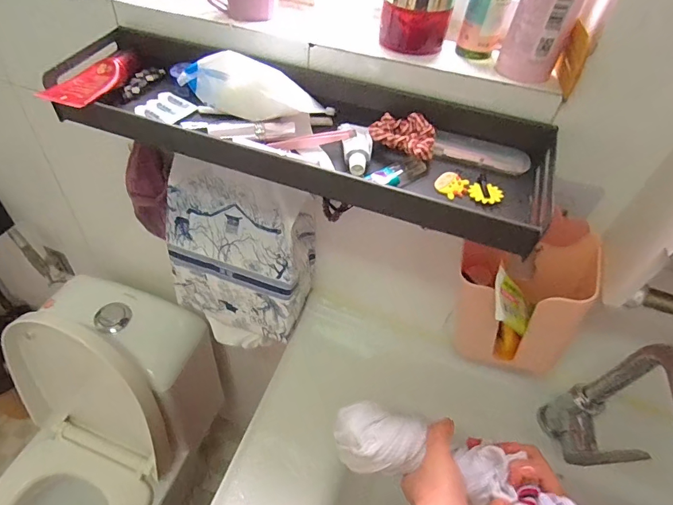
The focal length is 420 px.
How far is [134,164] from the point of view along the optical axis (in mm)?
582

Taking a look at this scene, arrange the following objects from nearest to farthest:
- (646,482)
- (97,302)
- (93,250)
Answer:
1. (646,482)
2. (97,302)
3. (93,250)

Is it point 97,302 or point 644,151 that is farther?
point 97,302

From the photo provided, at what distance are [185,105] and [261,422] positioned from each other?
1.410 feet

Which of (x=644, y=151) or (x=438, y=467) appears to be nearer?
(x=438, y=467)

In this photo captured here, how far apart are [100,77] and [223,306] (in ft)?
1.20

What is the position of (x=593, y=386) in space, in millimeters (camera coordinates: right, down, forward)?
(318, 167, 554)

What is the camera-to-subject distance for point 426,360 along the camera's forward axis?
26.79 inches

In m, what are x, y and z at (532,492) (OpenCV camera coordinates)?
(0.171, 0.211, 0.387)

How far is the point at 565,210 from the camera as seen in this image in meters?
0.48

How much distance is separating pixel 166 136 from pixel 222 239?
0.655ft

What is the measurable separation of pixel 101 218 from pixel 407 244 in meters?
0.65

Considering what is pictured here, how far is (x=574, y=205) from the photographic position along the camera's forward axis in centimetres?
47.3

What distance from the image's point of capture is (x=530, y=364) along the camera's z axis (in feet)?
1.85

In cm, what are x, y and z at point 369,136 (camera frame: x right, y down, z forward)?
(3.2, -11.9, 43.9)

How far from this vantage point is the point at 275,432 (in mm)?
593

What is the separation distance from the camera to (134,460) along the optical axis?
91.5 cm

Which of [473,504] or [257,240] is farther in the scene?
[257,240]

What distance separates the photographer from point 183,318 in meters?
0.92

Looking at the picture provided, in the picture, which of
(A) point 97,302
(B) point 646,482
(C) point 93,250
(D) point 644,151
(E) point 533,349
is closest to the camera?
(D) point 644,151

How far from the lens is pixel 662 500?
62.3 centimetres

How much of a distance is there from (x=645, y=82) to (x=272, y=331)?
1.826ft

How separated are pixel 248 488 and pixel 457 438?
0.32 metres
